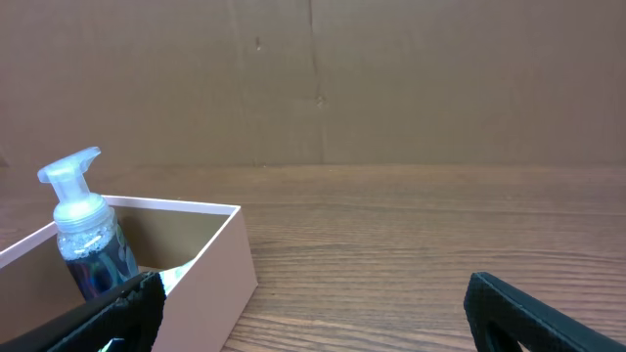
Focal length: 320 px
* **gripper advance to level with the box at pixel x=211, y=279:** 13.4 cm.
* **the box at pixel x=211, y=279 sideways distance from gripper:** 8.4 cm to the left.
